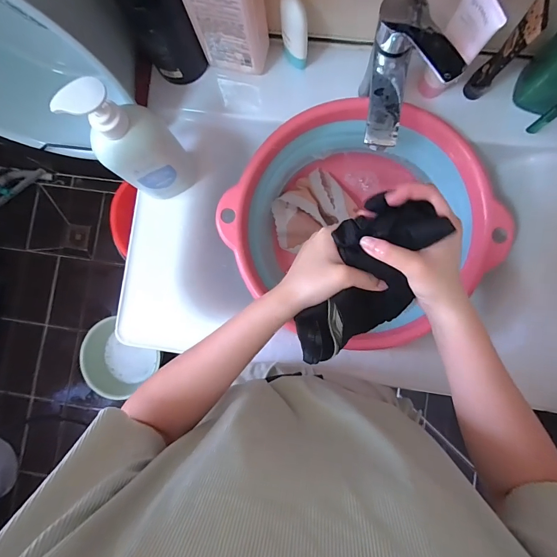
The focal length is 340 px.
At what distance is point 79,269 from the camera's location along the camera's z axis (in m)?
1.504

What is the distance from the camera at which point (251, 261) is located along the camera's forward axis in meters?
0.517

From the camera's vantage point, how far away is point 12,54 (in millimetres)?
591

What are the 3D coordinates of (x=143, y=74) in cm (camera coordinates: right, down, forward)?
(-21.1, -32.0, 52.7)

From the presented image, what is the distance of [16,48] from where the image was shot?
23.21 inches

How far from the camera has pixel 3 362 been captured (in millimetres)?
1563

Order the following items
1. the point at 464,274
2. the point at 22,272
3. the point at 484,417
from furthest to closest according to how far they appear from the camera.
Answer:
1. the point at 22,272
2. the point at 464,274
3. the point at 484,417

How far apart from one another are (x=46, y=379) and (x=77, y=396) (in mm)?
151

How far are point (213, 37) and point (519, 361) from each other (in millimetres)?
636

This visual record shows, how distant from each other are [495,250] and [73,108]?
0.533m

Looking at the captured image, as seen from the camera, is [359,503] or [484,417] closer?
[359,503]

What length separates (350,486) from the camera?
0.230m

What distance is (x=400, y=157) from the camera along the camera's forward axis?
540 millimetres

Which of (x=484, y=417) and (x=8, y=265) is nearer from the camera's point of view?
(x=484, y=417)

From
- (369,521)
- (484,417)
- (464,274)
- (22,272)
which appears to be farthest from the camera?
(22,272)

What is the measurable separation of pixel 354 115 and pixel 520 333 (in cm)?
40.6

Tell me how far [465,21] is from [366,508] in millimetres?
499

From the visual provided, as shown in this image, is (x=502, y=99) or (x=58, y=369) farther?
(x=58, y=369)

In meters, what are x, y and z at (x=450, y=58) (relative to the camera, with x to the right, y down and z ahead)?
(0.180, -0.230, 0.351)

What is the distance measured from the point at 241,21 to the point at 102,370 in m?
1.377

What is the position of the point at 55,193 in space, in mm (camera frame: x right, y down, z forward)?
(-1031, -395, 1551)

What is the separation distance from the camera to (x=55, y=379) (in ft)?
4.999

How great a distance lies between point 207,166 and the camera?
0.537 m
